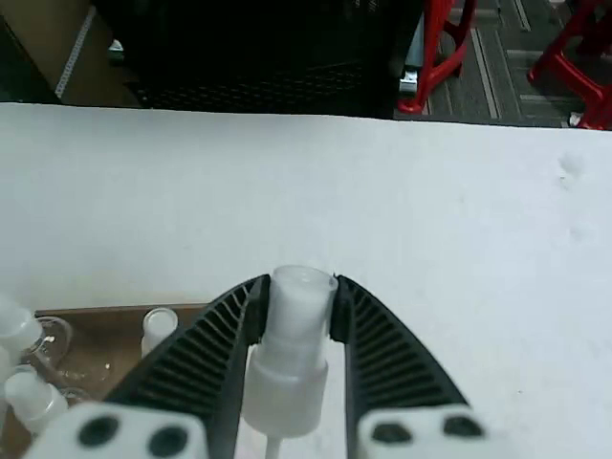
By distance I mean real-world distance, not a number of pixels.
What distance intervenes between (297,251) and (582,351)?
27.5cm

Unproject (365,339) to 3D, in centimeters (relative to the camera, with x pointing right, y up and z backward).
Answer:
(1.3, -2.8, -10.9)

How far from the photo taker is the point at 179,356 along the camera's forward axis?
98mm

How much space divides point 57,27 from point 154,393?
1422 mm

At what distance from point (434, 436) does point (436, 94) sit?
172.3 centimetres

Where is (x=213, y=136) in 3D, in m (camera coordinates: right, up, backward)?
(-0.117, 0.110, -0.504)

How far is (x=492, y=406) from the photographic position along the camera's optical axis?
362 millimetres

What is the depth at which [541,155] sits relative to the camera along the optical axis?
1.623ft

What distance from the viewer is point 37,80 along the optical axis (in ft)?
3.515

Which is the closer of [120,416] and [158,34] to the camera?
[120,416]

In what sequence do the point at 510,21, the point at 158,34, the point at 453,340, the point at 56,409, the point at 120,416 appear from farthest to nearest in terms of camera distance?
the point at 510,21
the point at 158,34
the point at 453,340
the point at 56,409
the point at 120,416

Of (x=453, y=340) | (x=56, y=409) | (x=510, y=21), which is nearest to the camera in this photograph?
(x=56, y=409)

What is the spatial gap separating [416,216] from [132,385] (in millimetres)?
397

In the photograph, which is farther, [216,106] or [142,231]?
[216,106]

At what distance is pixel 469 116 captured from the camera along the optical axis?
1589 millimetres

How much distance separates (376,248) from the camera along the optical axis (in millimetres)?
435

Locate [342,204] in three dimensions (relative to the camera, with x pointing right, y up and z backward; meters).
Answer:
(0.031, 0.028, -0.461)

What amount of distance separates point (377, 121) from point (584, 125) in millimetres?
1379

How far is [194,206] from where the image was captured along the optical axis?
1.501 feet

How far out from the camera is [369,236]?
44.2 centimetres

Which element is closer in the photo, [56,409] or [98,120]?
[56,409]

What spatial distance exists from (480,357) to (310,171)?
0.253 meters

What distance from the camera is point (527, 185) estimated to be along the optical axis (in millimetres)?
475
